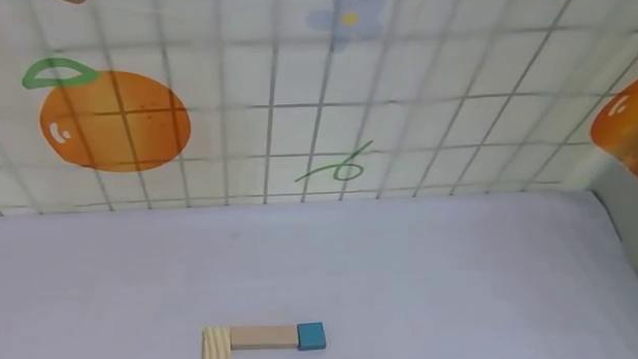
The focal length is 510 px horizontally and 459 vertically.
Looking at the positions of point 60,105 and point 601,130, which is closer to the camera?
point 60,105

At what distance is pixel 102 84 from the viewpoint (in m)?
0.50

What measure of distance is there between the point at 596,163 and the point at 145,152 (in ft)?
1.86

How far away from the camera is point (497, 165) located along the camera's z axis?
2.319 ft

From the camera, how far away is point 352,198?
2.372ft

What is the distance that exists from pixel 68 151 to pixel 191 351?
0.938ft

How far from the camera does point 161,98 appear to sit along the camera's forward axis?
1.726ft

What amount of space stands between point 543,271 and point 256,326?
361 mm

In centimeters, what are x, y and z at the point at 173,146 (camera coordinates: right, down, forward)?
(-16.8, -4.3, 58.6)

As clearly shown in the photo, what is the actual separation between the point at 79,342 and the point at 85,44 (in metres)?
0.34

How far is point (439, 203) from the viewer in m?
0.73

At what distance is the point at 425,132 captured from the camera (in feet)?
2.06

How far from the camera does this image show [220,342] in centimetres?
53.2

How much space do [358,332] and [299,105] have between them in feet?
0.93

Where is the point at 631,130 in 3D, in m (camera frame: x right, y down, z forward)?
(0.362, -0.059, 0.667)

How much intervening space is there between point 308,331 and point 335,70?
0.30m

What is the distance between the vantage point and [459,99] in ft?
1.94

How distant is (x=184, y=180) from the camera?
638 mm

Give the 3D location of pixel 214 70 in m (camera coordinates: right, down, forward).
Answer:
(-0.103, -0.116, 0.508)

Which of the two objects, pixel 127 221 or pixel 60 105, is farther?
pixel 127 221
